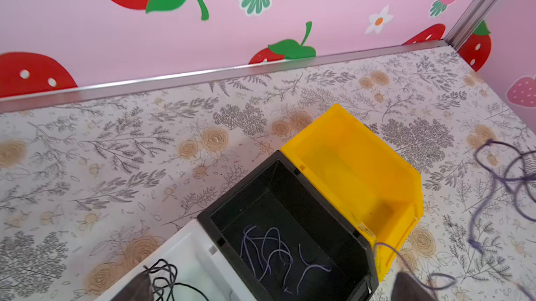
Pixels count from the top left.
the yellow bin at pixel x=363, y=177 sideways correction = 13.9 cm to the right
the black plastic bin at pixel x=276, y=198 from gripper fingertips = 29.8 cm
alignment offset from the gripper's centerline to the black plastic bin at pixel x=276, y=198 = 0.6 cm to the right, 17.1 cm down
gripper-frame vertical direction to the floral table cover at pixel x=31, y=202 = down
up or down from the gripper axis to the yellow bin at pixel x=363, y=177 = down
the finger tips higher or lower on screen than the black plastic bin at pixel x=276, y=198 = lower
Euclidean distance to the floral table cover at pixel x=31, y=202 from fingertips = 37.7 cm
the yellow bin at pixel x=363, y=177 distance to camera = 42.6 cm
